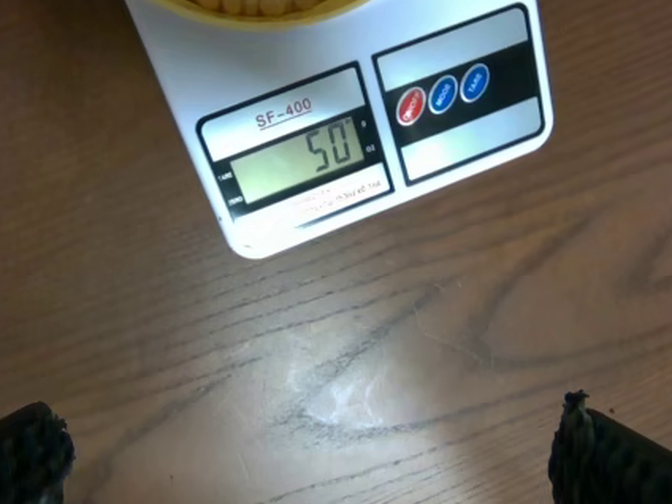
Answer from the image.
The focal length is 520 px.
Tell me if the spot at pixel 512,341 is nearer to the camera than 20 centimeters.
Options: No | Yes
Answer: No
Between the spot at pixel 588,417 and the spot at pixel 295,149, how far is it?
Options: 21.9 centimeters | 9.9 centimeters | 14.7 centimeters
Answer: 14.7 centimeters
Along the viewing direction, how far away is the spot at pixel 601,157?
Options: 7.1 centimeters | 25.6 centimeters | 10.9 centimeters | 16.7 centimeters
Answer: 25.6 centimeters
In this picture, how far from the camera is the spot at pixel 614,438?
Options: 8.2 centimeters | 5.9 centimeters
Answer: 8.2 centimeters
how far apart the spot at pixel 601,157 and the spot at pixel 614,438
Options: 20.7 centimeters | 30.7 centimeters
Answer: 20.7 centimeters
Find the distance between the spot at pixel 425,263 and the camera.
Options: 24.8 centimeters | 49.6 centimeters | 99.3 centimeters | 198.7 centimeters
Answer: 24.8 centimeters
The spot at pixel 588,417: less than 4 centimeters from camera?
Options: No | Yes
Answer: No
